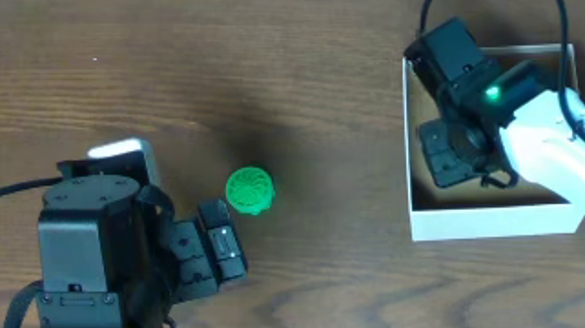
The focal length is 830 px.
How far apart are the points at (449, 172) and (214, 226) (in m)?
0.260
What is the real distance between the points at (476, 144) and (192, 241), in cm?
22.8
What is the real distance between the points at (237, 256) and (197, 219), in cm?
4.7
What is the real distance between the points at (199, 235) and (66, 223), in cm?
14.7
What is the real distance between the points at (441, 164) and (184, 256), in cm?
28.7
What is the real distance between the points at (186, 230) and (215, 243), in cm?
3.3
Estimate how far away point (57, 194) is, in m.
0.508
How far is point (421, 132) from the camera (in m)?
0.819
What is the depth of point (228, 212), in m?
0.641
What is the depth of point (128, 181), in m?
0.529
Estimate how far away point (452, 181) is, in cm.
81.7
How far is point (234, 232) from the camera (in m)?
0.641
